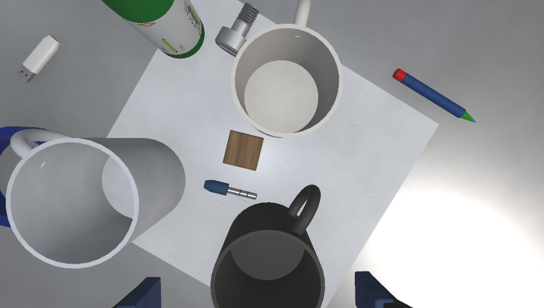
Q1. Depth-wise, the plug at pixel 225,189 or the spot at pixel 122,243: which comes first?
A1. the spot at pixel 122,243

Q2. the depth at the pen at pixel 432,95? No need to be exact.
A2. ~30 centimeters

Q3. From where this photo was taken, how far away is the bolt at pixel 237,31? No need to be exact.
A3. ~29 centimeters

